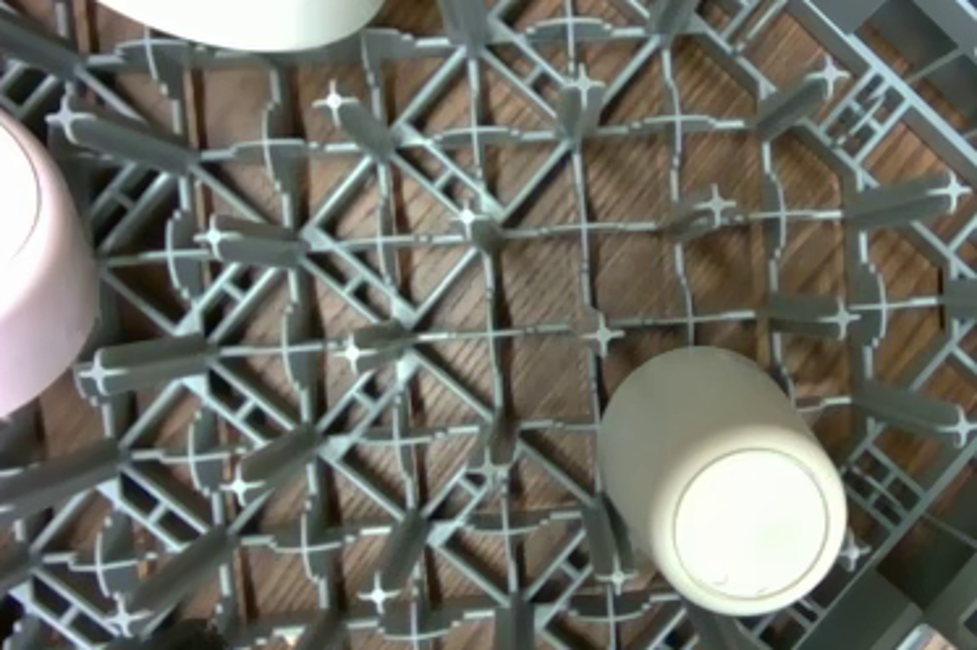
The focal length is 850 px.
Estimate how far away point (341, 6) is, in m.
0.264
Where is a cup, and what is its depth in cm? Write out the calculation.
Position in the image: (729, 494)
Edges: (637, 544), (802, 420)
Apparent size = sqrt((802 - 637)^2 + (544 - 420)^2) = 206 px
Physical size ≈ 6.1 cm
Depth = focal length * physical size / apparent size = 850 * 6.1 / 206 = 25.2 cm
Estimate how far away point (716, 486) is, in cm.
24.1
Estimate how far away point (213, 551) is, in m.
0.313
